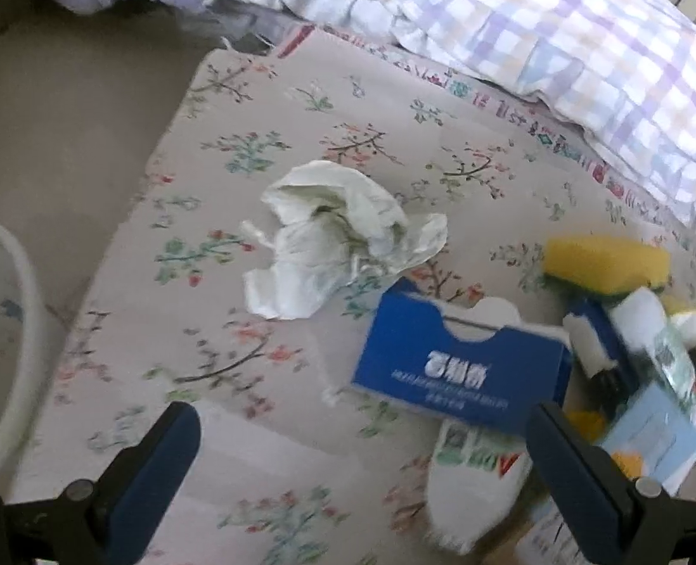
1. does the crumpled white paper at (x=340, y=235) exceed 0.09 m in distance from the camera
Write 1 for yes and 0 for no.
1
2. does the light blue carton at (x=651, y=438) exceed 0.079 m in distance from the camera
Write 1 for yes and 0 for no.
1
3. does pixel (x=118, y=450) exceed 0.27 m in distance from the camera
Write 1 for yes and 0 for no.
0
